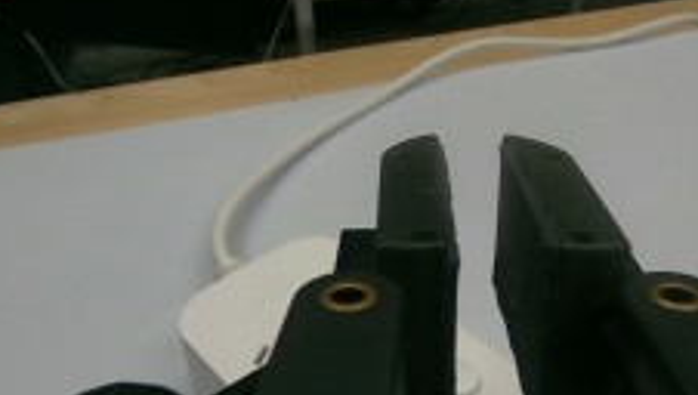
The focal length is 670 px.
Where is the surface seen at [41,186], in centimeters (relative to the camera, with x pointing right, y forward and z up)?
(-15.8, 36.8, 0.5)

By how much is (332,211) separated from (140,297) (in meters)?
0.096

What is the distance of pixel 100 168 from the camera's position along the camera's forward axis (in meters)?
0.379

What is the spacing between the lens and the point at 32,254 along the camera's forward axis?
32.0 cm

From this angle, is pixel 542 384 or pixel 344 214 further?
pixel 344 214

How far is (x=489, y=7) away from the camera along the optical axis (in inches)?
88.96

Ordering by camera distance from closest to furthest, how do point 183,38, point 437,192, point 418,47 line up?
point 437,192 < point 418,47 < point 183,38

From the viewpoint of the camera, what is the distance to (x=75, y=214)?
34.4 centimetres

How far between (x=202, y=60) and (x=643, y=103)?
1.724m

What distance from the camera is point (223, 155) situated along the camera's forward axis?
14.94 inches

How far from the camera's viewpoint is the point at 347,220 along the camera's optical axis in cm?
32.4

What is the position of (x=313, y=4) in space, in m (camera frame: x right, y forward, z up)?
(-0.094, 1.942, 0.544)

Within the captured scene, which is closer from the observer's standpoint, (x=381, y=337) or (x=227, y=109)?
(x=381, y=337)

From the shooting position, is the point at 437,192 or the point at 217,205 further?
the point at 217,205

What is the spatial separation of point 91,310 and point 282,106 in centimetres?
18.5

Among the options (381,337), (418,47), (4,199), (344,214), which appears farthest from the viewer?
(418,47)

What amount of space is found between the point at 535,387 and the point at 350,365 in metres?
0.033

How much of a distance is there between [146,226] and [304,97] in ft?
0.539

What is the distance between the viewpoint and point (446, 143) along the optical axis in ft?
1.236

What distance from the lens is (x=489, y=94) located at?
1.388ft

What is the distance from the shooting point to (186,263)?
305mm

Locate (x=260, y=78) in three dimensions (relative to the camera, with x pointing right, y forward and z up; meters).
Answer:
(-0.061, 0.489, 0.084)

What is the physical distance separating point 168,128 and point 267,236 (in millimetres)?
130
